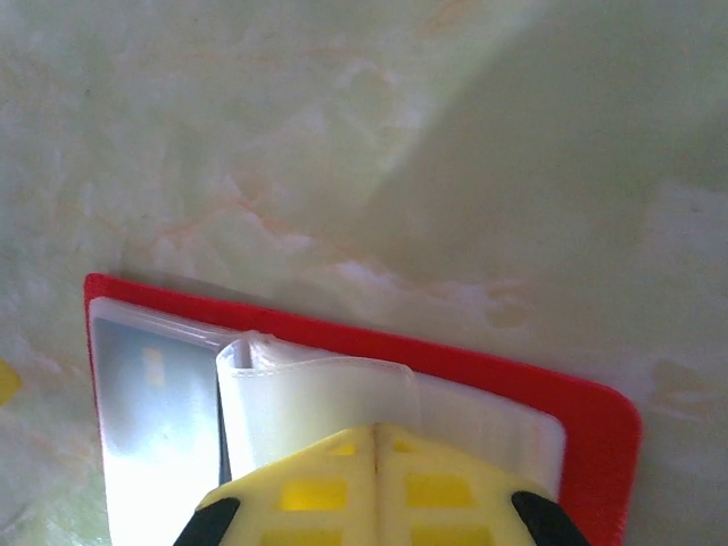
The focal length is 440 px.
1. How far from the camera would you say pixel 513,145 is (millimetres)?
Approximately 79 mm.
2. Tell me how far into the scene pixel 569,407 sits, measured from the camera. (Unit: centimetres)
It's 8.0 cm away.
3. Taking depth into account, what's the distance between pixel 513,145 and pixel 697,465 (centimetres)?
Close to 6.2 cm.
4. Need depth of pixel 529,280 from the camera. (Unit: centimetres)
Roughly 8.1 cm from the viewpoint.
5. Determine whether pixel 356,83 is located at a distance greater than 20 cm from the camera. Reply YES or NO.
NO.
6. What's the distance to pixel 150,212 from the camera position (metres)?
I'd say 0.131 m.
